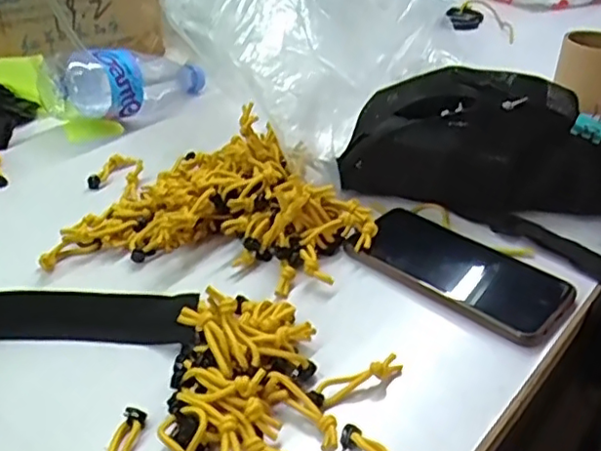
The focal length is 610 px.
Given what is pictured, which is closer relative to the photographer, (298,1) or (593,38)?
(298,1)

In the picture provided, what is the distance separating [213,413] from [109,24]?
60.4 centimetres

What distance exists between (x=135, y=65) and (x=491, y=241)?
400 millimetres

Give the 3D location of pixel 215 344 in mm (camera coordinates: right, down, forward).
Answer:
(-49, 68, 354)

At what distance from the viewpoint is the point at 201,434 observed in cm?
31.9

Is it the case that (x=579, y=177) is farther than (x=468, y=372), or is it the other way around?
(x=579, y=177)

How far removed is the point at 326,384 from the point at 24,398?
173mm

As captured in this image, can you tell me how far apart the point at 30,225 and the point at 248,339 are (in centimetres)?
25.9

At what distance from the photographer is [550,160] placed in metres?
0.492

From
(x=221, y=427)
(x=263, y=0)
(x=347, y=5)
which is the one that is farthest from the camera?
(x=347, y=5)

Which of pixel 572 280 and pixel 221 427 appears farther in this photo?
pixel 572 280

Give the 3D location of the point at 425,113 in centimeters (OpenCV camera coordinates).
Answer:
(11.1, -9.8, 53.5)

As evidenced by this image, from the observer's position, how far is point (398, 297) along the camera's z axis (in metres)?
0.440

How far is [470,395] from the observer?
1.192 feet

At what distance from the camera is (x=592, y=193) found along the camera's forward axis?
1.652 ft

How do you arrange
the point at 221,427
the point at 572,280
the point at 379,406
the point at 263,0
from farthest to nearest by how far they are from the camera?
the point at 263,0
the point at 572,280
the point at 379,406
the point at 221,427

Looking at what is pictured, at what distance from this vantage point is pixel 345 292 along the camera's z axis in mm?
444

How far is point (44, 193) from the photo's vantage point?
0.555m

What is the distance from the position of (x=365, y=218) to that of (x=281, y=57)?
0.516 ft

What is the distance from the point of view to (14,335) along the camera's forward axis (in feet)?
1.291

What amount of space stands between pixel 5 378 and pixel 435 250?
0.986 ft

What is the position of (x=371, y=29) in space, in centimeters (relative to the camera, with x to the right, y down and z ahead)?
(9.0, -24.6, 77.1)

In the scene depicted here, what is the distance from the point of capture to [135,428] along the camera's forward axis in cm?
33.4
